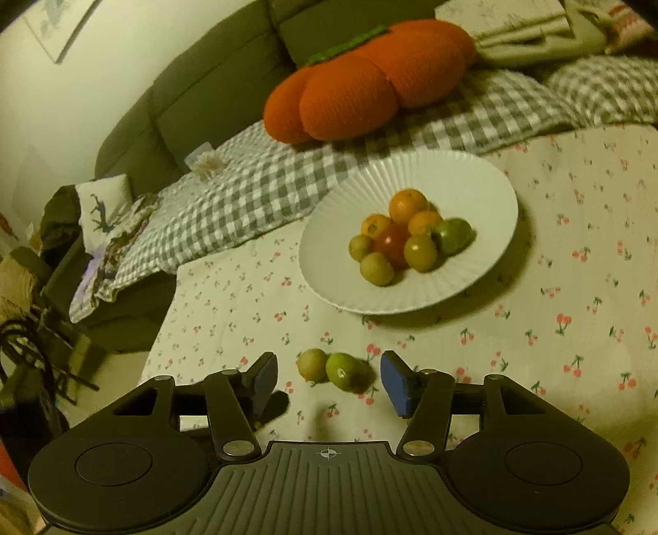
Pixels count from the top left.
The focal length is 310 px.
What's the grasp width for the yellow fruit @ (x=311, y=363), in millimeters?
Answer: 24 millimeters wide.
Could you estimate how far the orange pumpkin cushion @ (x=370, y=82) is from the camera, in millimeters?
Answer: Depth: 303 millimeters.
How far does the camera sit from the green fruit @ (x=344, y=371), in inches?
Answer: Approximately 8.7 inches.
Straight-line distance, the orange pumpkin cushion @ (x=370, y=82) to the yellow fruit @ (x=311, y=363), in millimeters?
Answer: My estimate is 313 millimeters.
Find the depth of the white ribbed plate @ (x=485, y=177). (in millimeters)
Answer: Roughly 250 millimeters.
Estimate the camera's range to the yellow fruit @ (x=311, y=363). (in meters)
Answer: About 0.239 meters from the camera.
